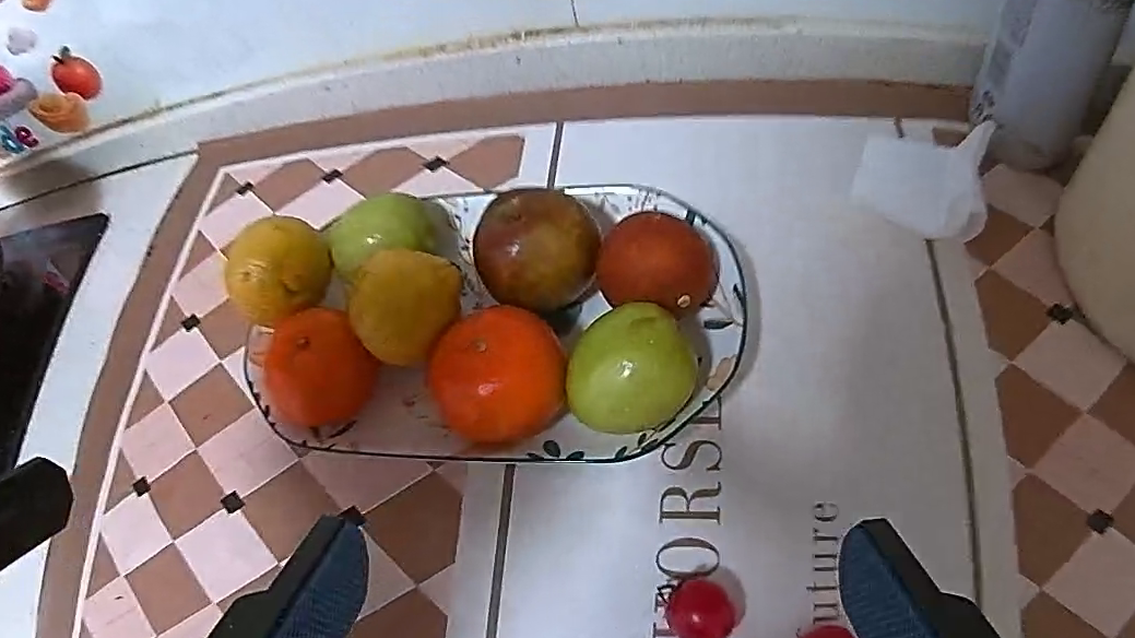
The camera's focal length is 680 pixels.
the green fruit @ (x=633, y=367) est. width = 57 millimeters
depth of the dark brown fruit @ (x=535, y=245) = 313 millimeters
distance between the plate @ (x=401, y=422) and the green fruit @ (x=633, y=367) = 133 millimeters
depth order the white tissue @ (x=923, y=185) vs the green fruit @ (x=633, y=367) - farther = the white tissue
